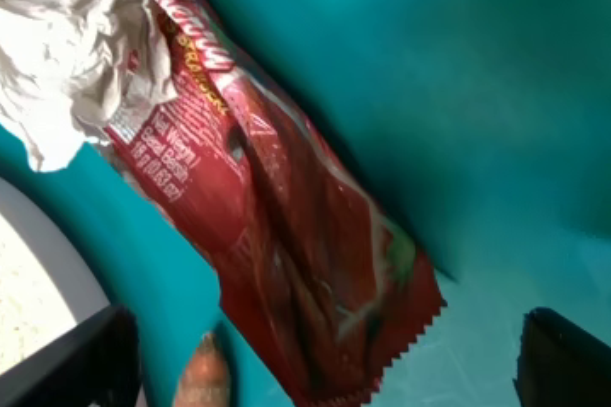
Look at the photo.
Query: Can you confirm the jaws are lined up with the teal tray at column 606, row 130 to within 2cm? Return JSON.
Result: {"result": false}
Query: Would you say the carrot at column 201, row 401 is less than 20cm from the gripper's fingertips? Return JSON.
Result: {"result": true}
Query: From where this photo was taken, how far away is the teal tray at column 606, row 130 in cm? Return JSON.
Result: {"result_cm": 11.0}
